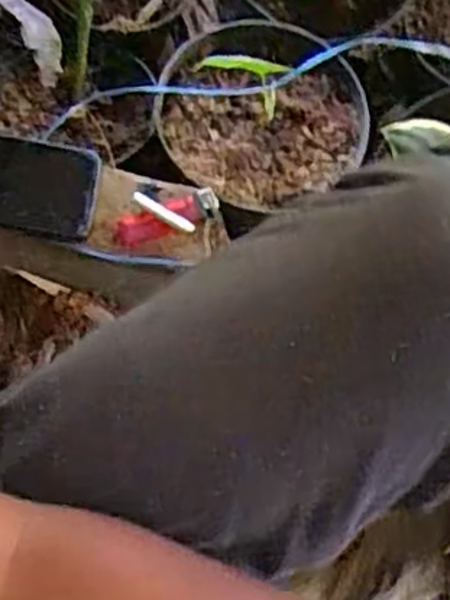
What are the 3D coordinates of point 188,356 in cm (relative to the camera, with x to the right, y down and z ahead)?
(-1.5, 2.4, 38.1)

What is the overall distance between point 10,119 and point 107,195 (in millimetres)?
146

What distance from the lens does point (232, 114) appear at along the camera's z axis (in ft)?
2.65

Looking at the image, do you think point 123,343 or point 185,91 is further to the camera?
point 185,91

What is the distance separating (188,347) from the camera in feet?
1.25

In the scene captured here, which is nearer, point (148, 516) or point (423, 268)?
point (423, 268)

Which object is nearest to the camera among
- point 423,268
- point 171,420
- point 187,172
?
point 423,268

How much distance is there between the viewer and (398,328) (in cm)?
34.1

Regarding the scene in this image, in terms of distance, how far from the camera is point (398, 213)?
343 mm

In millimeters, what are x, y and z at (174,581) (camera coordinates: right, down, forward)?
(-20, 114, 361)

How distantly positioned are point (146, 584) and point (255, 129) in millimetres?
528

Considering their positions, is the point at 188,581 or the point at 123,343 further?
the point at 123,343

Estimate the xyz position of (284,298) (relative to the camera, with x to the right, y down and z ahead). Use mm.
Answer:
(24, -1, 365)

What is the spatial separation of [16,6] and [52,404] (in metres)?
0.42

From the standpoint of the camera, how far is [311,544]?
1.283 ft

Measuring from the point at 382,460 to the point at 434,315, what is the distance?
6.4 cm

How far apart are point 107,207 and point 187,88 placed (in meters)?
0.14

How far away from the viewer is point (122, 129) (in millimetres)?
814

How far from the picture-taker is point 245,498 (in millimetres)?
373

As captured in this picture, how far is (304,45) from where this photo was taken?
82.0 cm

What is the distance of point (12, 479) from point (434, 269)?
0.662ft

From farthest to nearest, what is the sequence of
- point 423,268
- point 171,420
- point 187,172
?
point 187,172 > point 171,420 > point 423,268

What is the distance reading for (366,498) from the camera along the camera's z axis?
37.3 centimetres
